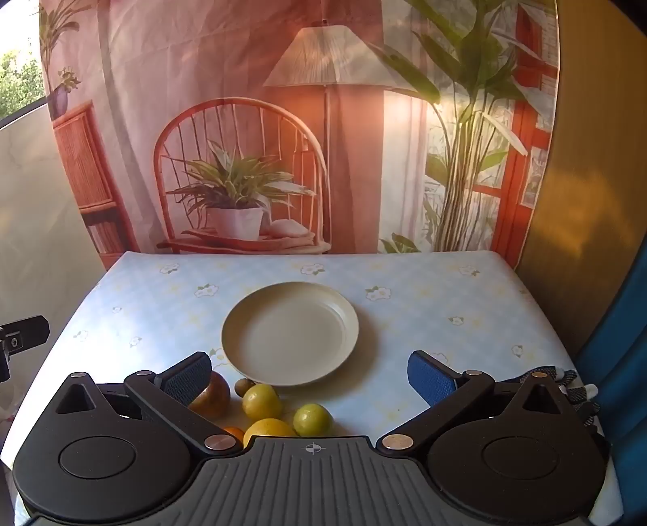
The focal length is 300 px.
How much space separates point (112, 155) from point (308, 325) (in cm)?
62.2

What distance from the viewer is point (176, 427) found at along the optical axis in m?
0.061

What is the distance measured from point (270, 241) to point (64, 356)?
51.8 cm

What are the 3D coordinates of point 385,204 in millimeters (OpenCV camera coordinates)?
(163, -172, 625)

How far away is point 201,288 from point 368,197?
15.28 inches

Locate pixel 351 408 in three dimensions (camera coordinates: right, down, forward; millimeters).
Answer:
(51, 152, 345)

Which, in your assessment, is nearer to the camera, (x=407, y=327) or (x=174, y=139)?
(x=407, y=327)

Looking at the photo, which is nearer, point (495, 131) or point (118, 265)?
point (495, 131)

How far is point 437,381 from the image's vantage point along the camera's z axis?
0.100m

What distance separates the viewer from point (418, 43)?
0.390 meters

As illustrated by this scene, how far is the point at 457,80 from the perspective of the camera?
0.425 metres

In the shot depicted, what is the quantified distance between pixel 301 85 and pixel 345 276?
1.210 feet

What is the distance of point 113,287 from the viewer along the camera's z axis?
1.850ft

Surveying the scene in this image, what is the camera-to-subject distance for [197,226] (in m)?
0.706

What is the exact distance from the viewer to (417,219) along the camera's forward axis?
2.093 feet

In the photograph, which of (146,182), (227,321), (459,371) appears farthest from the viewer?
(146,182)

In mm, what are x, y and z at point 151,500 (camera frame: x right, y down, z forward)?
(-27, 37, 37)

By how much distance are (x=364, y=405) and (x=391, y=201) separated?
0.437 m

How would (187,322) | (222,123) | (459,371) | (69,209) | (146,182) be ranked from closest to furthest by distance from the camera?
1. (459,371)
2. (187,322)
3. (222,123)
4. (146,182)
5. (69,209)

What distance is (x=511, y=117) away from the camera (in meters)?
0.443

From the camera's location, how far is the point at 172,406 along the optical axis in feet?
0.227

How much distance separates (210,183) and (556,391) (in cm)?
67.9
